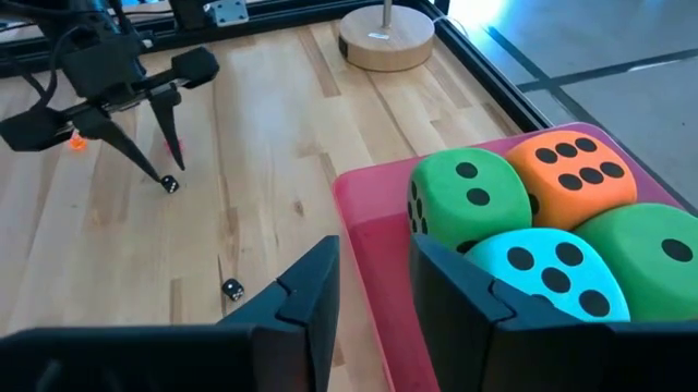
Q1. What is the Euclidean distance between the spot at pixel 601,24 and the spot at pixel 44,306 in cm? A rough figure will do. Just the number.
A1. 293

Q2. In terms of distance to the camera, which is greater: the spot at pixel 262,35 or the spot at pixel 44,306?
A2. spot at pixel 262,35

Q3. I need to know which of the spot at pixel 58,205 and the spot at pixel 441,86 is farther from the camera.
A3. spot at pixel 441,86

